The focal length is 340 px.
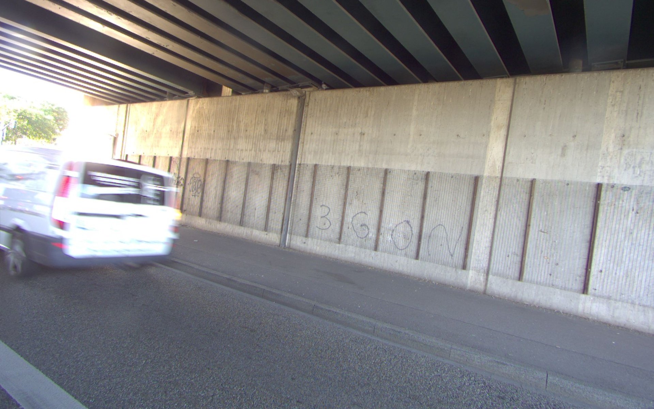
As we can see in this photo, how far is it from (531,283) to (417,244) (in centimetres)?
239

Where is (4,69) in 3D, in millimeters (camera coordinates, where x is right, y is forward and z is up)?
(-13706, 14236, 5889)

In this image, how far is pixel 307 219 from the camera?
9.60 meters

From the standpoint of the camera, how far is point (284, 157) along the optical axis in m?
10.1

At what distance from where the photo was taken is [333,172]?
30.2ft

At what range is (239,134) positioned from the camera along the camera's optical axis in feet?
36.7

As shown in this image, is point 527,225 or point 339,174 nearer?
point 527,225

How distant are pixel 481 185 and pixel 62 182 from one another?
739 cm

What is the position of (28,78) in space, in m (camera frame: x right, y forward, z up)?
(-13.31, 14.88, 5.76)

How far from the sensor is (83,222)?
4.32 m

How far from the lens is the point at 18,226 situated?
15.5 ft

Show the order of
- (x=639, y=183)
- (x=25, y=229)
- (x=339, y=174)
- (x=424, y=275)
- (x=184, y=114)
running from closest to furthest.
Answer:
(x=25, y=229)
(x=639, y=183)
(x=424, y=275)
(x=339, y=174)
(x=184, y=114)

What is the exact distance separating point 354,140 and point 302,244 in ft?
10.3

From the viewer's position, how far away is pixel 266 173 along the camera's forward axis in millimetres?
10456

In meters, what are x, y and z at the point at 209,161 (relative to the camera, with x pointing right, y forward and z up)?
(-4.20, 11.86, 1.77)

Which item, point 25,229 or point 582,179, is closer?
point 25,229

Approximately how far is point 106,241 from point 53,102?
285 feet

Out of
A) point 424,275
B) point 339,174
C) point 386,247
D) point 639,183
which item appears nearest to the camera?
point 639,183

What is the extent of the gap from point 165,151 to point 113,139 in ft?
12.8

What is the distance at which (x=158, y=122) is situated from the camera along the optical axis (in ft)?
44.6

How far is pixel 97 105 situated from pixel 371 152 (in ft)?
54.4

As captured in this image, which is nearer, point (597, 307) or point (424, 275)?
point (597, 307)

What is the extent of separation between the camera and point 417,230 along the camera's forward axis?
795cm
